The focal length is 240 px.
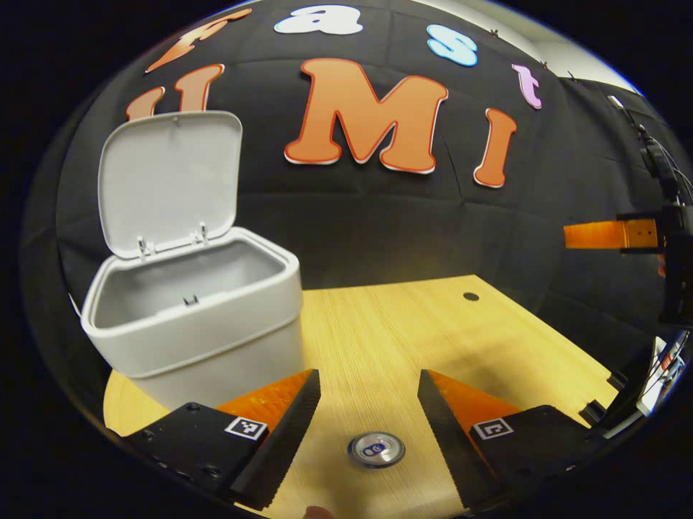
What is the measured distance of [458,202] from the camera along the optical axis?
619mm

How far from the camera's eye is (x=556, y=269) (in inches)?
27.59

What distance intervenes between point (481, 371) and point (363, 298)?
0.401 meters

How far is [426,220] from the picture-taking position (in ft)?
2.069

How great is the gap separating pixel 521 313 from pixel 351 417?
634 mm

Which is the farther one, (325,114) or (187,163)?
(325,114)

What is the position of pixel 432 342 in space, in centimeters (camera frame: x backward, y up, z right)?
(-49.3, -22.7, 20.1)

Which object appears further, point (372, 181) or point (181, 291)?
point (372, 181)

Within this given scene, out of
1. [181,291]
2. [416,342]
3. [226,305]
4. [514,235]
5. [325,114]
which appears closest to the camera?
[226,305]

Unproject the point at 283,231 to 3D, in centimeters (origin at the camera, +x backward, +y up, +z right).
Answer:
(-56.0, 8.1, -15.9)

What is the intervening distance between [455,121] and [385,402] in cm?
77.3

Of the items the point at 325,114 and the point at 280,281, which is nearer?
the point at 280,281

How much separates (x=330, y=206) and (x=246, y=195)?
20.6 centimetres

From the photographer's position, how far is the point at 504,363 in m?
0.397

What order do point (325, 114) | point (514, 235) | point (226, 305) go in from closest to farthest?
point (226, 305) → point (325, 114) → point (514, 235)

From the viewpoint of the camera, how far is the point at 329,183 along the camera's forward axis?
516 mm

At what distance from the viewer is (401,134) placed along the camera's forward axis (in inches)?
18.62

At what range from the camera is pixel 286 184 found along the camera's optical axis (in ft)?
1.620

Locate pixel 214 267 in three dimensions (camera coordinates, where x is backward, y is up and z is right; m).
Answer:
(-0.337, -0.012, -0.218)

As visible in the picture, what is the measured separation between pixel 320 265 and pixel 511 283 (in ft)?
2.776

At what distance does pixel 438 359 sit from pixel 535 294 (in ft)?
2.616

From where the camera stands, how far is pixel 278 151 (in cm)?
44.5

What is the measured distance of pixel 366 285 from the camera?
718 millimetres
